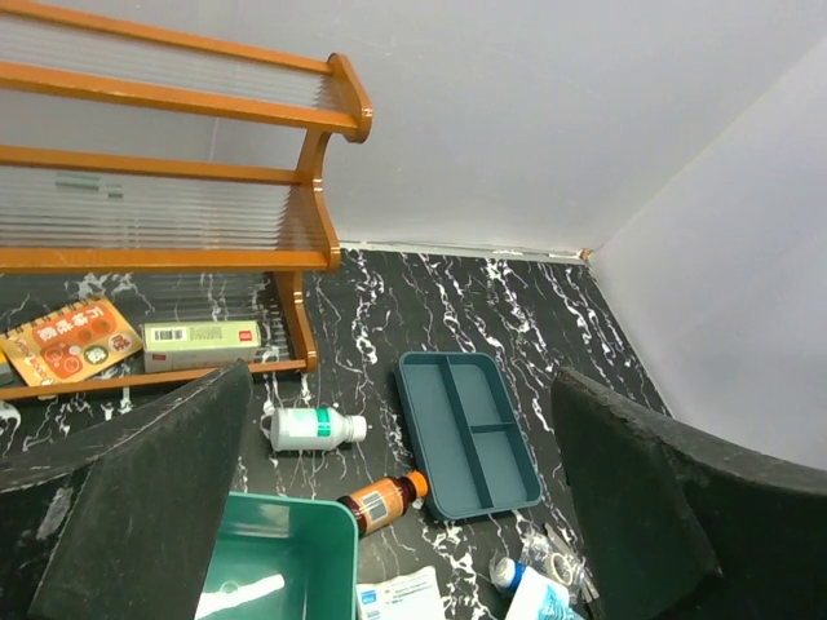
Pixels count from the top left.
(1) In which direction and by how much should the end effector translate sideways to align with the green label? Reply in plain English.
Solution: The off-center distance of the green label from the gripper centerline is 0.086 m left.
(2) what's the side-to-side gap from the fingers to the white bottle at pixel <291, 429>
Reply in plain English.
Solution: The left-right offset of the white bottle at pixel <291, 429> with respect to the end effector is 0.116 m left.
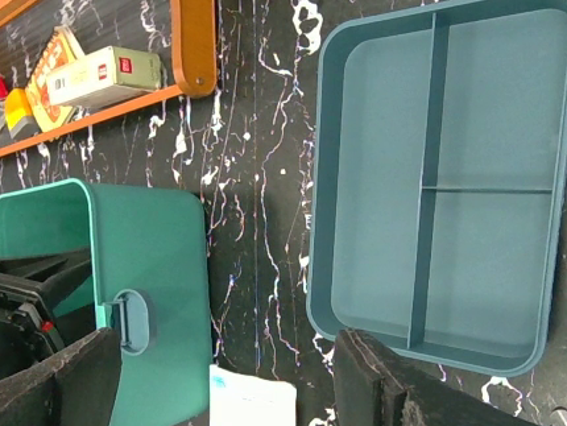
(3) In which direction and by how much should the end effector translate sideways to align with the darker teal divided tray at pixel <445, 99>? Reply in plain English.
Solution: The off-center distance of the darker teal divided tray at pixel <445, 99> from the gripper centerline is 0.134 m right.
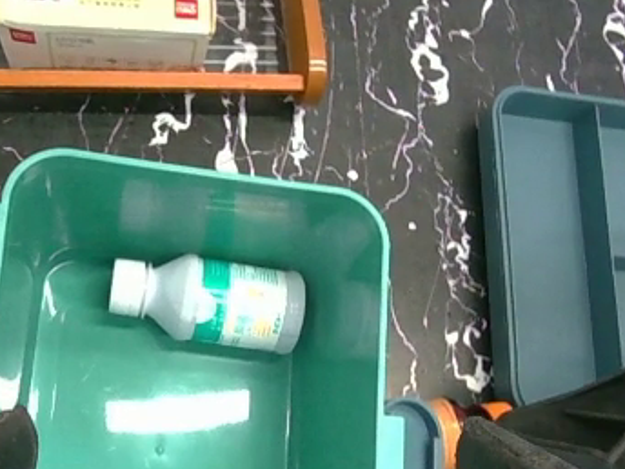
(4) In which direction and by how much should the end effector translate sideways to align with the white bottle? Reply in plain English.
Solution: The off-center distance of the white bottle from the gripper centerline is 0.023 m left.
